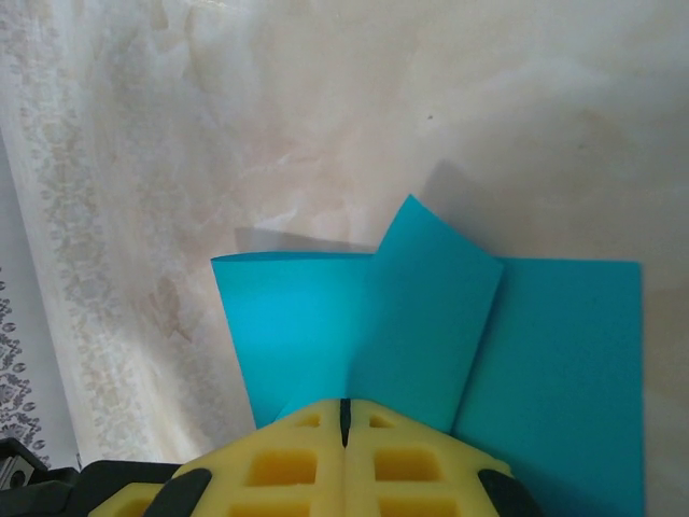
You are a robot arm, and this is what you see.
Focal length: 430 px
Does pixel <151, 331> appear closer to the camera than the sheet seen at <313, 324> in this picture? nope
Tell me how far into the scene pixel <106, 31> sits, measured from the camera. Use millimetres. 172 millimetres
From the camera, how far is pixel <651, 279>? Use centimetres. 4.9 centimetres
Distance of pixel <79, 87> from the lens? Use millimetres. 221 millimetres
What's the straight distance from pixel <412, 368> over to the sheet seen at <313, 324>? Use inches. 1.1 inches
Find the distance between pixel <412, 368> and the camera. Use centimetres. 7.8 centimetres
